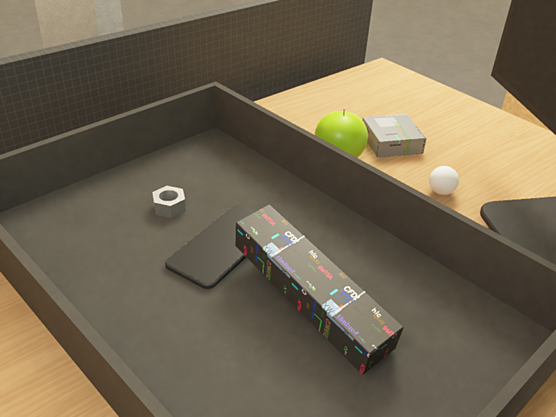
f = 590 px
Of the box at (318, 288) and the ball at (443, 180), the one nearer the lens is the box.
In this image, the depth of the phone at (210, 251) is roughly 692 mm.
Along the camera's viewing axis, pixel (369, 232) is 746 mm out.
Judging by eye, pixel (233, 153) is 881 mm from the camera.
From where the picture was taken, pixel (85, 82) is about 857 mm away.
The depth of pixel (501, 292) is 654 mm.
The depth of pixel (82, 305) is 627 mm.
